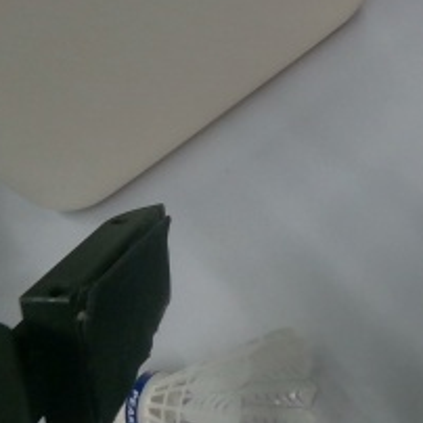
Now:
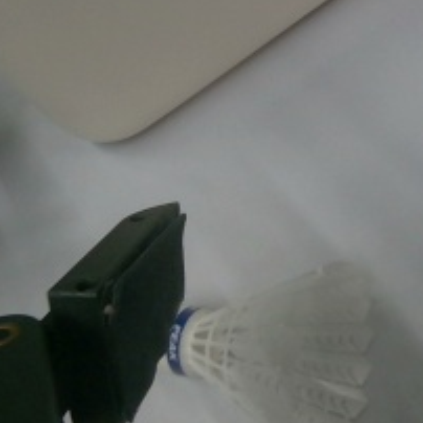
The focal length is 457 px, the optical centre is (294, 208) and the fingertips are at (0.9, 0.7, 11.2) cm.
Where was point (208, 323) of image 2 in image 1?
[164, 387]
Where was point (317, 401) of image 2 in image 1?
out of view
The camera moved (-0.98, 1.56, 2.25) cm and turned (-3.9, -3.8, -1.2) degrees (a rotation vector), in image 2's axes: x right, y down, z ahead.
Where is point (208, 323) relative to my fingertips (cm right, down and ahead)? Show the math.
In image 1: (164, 387)
Lens distortion: small
Without the rotation = (164, 387) rotated by (3.9, 3.8, 1.2) degrees = (196, 347)
Disparity in y = 347 − 323 = 24 px
Pixels from centre = 347 − 208 = 139 px
Depth = (focal length × move down − pixels from centre × move ahead) / disparity = (457 × 1.56 − 139 × 2.25) / 24 = (712.92 − 312.75) / 24 = 400.17 / 24 = 16.7 cm
Right of the camera = (x − centre x) × depth / focal length = (208 − 294) × 16.7 / 457 = -3.1 cm
Down from the camera = (y − centre y) × depth / focal length = (323 − 208) × 16.7 / 457 = 4.2 cm
Offset = (right, down, depth) − fingertips = (-3.1, 4.2, 16.7) − (0.9, 0.7, 11.2) = (-4.0, 3.5, 5.5) cm
Would closing now pinch that exact spot? no
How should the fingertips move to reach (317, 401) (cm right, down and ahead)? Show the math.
In image 1: out of view, so can't triangulate
Depth ≈ 17.1 cm
Right of the camera = (x − centre x) × depth / focal length = (317 − 294) × 17.1 / 457 = 0.9 cm
Down from the camera = (y − centre y) × depth / focal length = (401 − 208) × 17.1 / 457 = 7.2 cm
Offset = (right, down, depth) − fingertips = (0.9, 7.2, 17.1) − (0.9, 0.7, 11.2) = (0.0, 6.5, 5.9) cm
Would closing now pinch that exact spot? no
